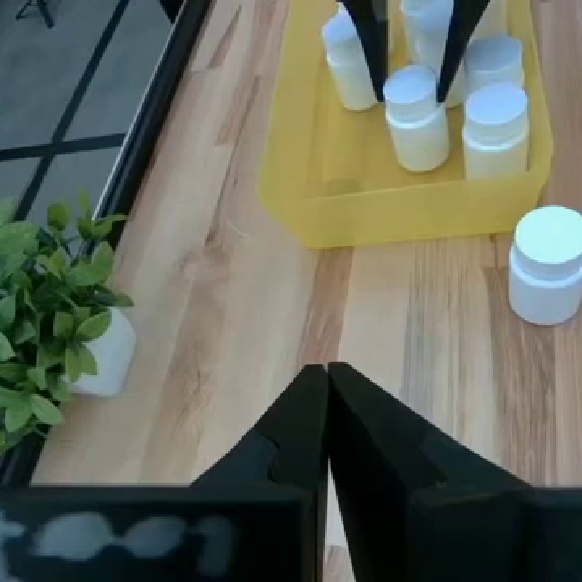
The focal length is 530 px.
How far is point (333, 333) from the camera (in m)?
0.362
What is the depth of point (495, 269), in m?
0.342
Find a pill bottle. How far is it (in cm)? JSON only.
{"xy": [497, 130], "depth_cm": 31.2}
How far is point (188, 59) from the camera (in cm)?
58.8
